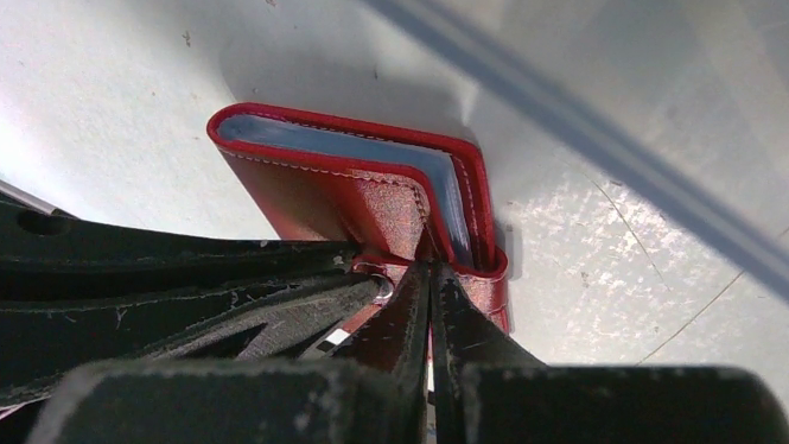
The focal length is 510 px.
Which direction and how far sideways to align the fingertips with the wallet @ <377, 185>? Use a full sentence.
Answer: The off-center distance of the wallet @ <377, 185> from the gripper centerline is 0.5 inches left.
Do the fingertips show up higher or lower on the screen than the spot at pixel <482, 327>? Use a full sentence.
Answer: The fingertips are higher in the camera image.
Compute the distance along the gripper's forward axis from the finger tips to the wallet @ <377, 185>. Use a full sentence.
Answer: Only counting the approach direction, the wallet @ <377, 185> is forward of the fingertip plane by 0.2 inches.
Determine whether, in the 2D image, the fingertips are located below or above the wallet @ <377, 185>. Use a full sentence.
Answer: In the 2D image, the fingertips are below the wallet @ <377, 185>.
